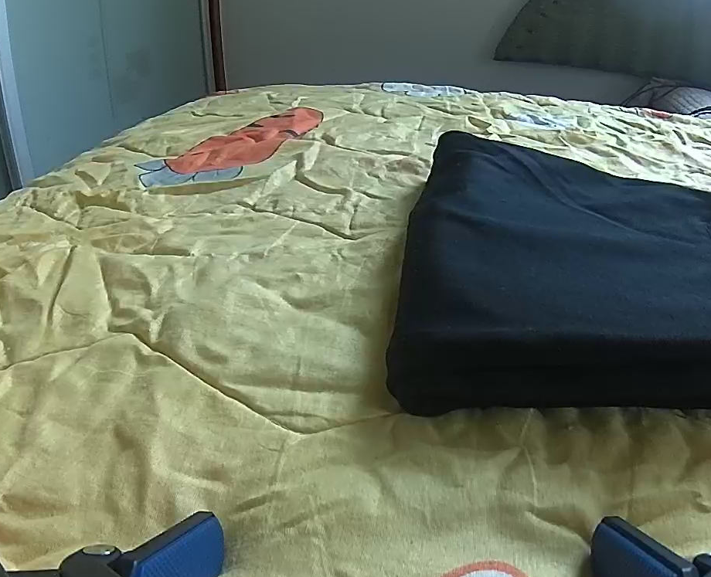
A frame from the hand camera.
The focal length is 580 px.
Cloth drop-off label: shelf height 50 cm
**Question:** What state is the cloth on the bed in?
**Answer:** Neatly folded

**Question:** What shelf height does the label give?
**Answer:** The label gives a shelf height of 50 cm.

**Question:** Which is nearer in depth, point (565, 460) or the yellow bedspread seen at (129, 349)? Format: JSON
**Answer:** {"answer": "point (565, 460)"}

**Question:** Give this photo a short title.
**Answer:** Folded black cloth on yellow bedspread

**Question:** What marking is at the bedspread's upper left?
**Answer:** An orange and grey cartoon-like print

